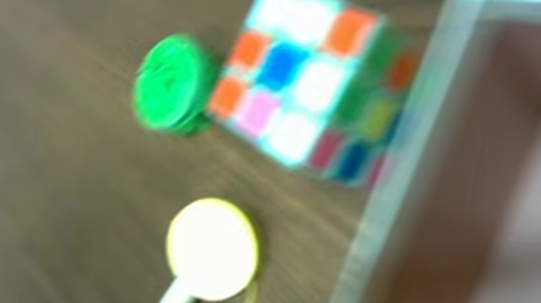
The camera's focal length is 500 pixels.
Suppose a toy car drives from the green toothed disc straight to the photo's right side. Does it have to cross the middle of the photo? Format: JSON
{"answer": "yes"}
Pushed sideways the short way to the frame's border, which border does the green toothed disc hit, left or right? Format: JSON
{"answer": "left"}
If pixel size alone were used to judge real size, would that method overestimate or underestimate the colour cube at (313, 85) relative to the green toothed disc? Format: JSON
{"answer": "overestimate"}
